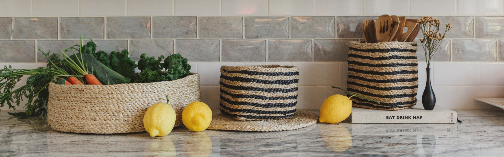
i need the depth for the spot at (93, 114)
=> 77.8 centimetres
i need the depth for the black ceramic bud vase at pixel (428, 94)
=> 90.8 centimetres
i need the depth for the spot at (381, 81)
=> 89.5 centimetres
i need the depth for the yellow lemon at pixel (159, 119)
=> 74.7 centimetres
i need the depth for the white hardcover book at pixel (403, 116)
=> 89.0 centimetres
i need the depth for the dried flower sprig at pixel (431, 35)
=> 88.6 centimetres
